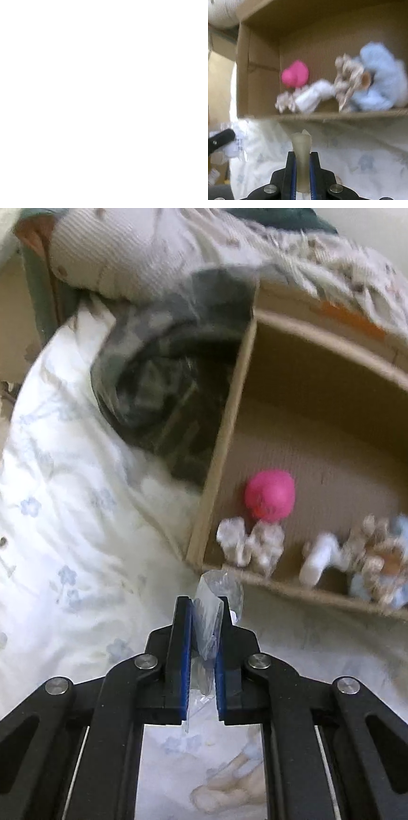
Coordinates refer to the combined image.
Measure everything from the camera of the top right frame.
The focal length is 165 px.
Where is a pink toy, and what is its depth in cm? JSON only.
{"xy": [295, 74], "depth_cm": 27.0}
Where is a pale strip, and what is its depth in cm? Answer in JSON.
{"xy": [302, 155], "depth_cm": 12.7}
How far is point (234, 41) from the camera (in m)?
0.596
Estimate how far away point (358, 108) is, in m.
0.200
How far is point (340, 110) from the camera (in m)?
0.185
